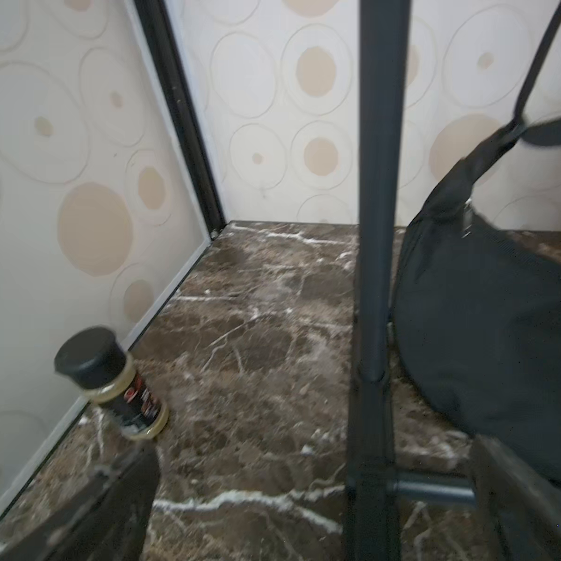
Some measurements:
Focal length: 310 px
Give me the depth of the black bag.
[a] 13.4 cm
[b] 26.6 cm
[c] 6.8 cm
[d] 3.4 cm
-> b
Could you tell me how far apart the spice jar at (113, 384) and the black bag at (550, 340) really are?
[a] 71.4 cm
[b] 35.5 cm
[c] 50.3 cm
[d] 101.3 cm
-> b
